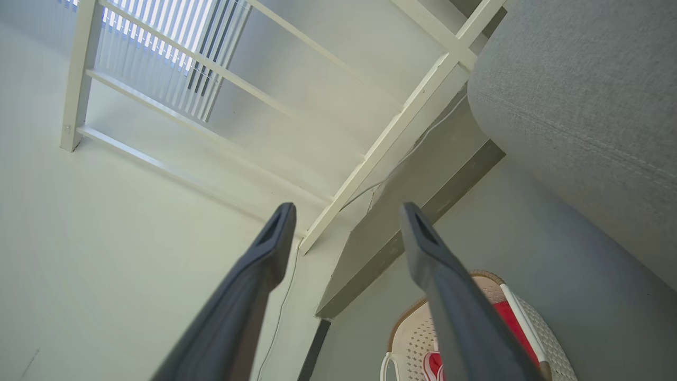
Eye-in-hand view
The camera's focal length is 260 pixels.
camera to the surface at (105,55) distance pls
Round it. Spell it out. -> thirty-one inches
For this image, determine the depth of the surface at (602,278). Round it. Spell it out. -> fifteen inches
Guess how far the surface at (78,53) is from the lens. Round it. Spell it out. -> twenty-seven inches
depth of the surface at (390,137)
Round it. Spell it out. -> thirty-one inches
